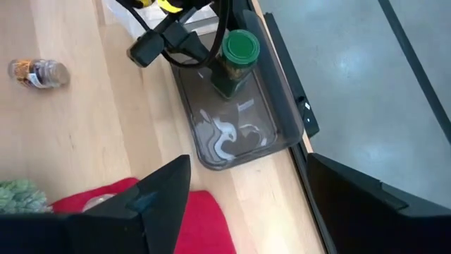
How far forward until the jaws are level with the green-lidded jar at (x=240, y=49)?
About 19.0 centimeters.
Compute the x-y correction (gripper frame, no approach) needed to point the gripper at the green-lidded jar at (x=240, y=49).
Right by 0.8 centimeters; up by 4.8 centimeters.
